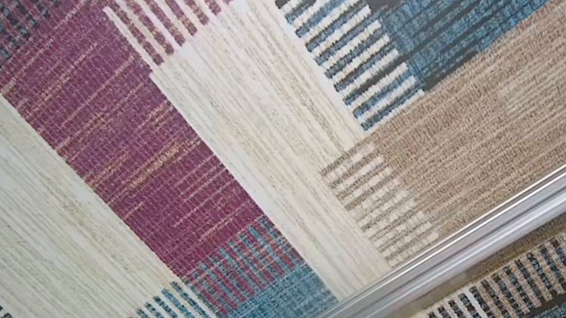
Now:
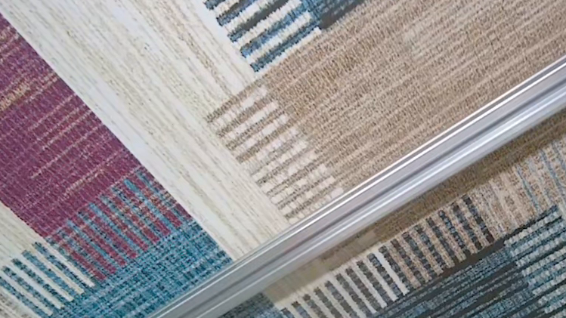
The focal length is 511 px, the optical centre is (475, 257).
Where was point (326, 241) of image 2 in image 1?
[426, 283]
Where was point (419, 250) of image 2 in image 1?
[507, 290]
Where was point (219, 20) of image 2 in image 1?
[336, 86]
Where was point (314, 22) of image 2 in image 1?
[418, 84]
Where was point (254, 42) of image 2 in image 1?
[365, 105]
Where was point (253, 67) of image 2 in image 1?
[363, 126]
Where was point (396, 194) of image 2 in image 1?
[492, 240]
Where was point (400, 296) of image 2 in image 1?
out of view
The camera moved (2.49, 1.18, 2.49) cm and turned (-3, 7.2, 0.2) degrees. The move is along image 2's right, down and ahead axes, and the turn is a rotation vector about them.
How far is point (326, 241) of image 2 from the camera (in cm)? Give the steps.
In image 1: (426, 283)
Lens distortion: small
Corrected for the turn = (426, 283) rotated by (3, -7.2, -0.2) degrees = (360, 257)
Parallax in x = 360 − 326 = 34 px
Pixels from centre = 360 − 475 = -115 px
Depth = (focal length × move right − pixels from centre × move ahead) ÷ parallax = (511 × 2.49 − (-115) × 2.49) ÷ 34 = (1272.39 − (-286.35)) ÷ 34 = 1558.74 ÷ 34 = 45.8 cm
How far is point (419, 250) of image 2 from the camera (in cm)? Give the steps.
In image 1: (507, 290)
Lens distortion: small
Corrected for the turn = (507, 290) rotated by (3, -7.2, -0.2) degrees = (443, 263)
Parallax in x = 443 − 419 = 24 px
Pixels from centre = 443 − 475 = -32 px
Depth = (focal length × move right − pixels from centre × move ahead) ÷ parallax = (511 × 2.49 − (-32) × 2.49) ÷ 24 = (1272.39 − (-79.68)) ÷ 24 = 1352.07 ÷ 24 = 56.3 cm
